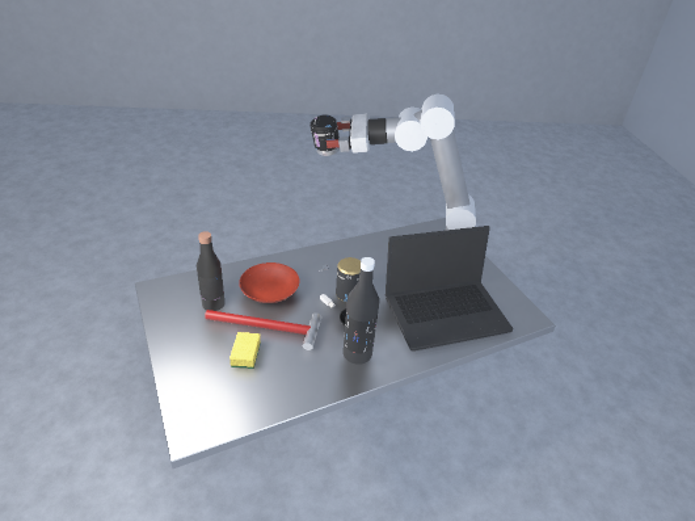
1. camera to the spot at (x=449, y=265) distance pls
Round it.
1.5 m
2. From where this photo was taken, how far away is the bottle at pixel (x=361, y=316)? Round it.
1.2 m
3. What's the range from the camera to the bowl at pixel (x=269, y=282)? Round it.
1.5 m
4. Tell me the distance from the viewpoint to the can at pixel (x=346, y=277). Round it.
1.4 m
